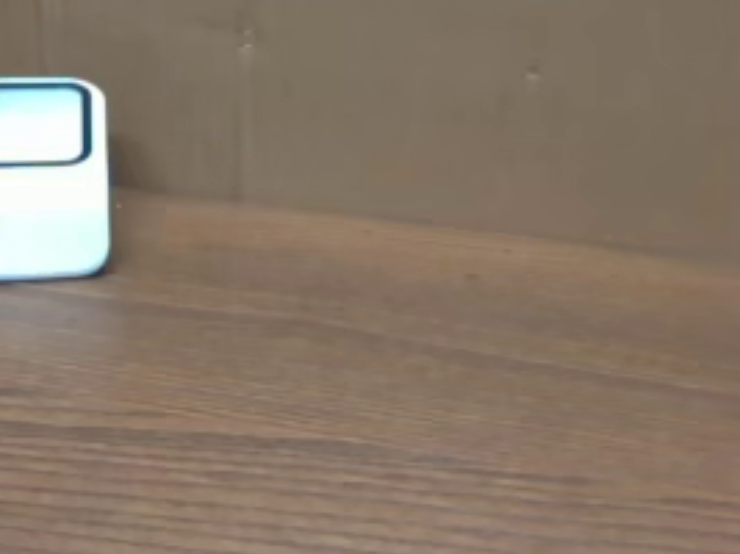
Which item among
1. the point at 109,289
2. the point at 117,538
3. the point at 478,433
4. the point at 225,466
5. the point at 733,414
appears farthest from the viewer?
the point at 109,289

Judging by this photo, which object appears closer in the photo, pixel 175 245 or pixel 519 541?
pixel 519 541

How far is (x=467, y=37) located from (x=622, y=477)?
0.303 meters

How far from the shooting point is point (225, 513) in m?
0.368

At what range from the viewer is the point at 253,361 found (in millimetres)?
470

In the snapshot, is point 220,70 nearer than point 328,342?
No

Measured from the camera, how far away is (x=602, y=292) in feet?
1.878

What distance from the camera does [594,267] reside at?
60.5 centimetres

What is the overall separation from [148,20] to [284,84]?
10.4 centimetres

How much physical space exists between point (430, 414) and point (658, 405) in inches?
4.68

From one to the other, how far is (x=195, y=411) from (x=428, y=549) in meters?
0.132

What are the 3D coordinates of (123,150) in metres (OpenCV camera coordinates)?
(-0.183, -0.093, 0.655)

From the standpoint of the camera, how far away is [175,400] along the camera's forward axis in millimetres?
435

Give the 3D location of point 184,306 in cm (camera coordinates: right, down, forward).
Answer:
(-10.7, 1.6, 51.5)

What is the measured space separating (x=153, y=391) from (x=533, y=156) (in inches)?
12.14

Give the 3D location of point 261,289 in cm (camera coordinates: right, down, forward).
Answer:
(-6.5, 0.7, 53.9)

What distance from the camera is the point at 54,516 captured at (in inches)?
14.09

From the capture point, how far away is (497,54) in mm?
584

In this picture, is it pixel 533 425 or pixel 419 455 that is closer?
pixel 419 455

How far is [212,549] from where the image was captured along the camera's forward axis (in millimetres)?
351

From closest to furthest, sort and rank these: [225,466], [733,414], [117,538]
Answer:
[117,538] → [225,466] → [733,414]

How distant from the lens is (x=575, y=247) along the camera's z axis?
2.066ft

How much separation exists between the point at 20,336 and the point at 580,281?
0.342m
